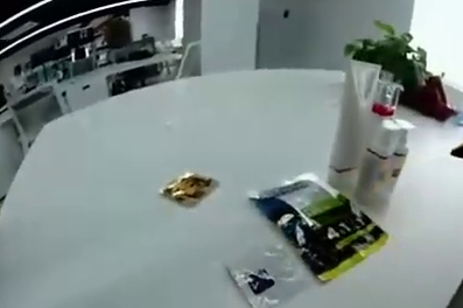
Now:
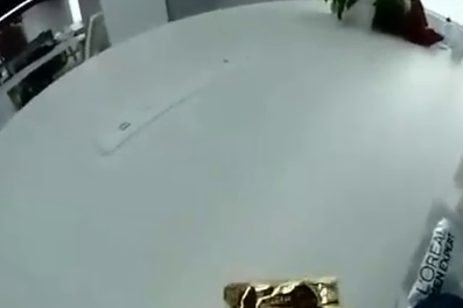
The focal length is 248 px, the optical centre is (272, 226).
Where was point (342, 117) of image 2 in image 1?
[290, 138]
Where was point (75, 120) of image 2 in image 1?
[159, 112]
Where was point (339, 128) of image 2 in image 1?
[283, 142]
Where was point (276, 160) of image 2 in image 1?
[240, 146]
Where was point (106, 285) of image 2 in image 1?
[147, 166]
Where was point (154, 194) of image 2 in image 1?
[184, 146]
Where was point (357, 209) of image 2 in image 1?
[261, 166]
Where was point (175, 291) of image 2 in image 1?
[172, 171]
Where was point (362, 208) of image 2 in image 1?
[263, 166]
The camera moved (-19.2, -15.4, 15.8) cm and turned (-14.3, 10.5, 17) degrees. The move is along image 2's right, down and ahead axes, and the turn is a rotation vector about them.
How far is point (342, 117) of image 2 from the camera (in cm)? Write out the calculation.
Same point in image 1: (290, 138)
Lens distortion: too large to triangulate
Estimated depth ~ 25.0 cm
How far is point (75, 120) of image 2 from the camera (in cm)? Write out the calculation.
Same point in image 1: (159, 112)
Lens distortion: too large to triangulate
Estimated depth ~ 26.5 cm
